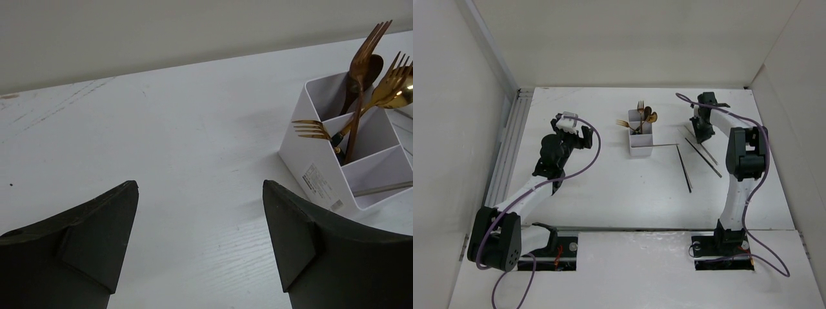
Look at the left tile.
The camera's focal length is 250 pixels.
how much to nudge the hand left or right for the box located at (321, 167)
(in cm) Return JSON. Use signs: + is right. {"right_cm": 14.4}
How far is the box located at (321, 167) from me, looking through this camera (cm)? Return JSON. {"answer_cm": 30.7}
